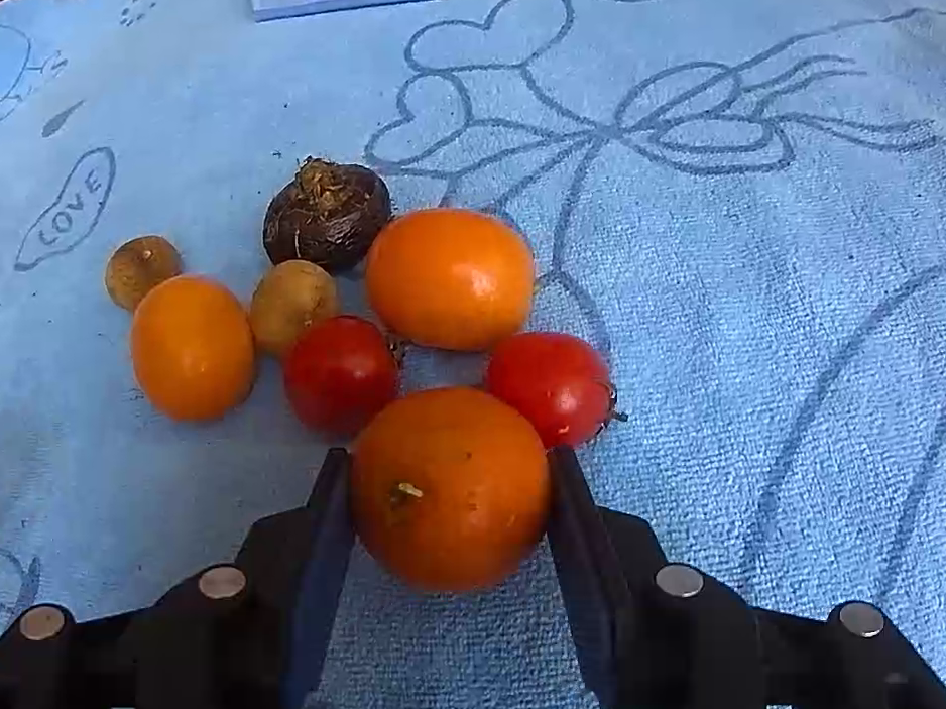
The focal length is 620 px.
[request] How wide do my fingers need to spread to hold the large orange @ (447, 475)?
[reply] about 3.4 centimeters
[request] The large orange @ (447, 475) is how far from the camera?
[reply] about 10.0 centimeters
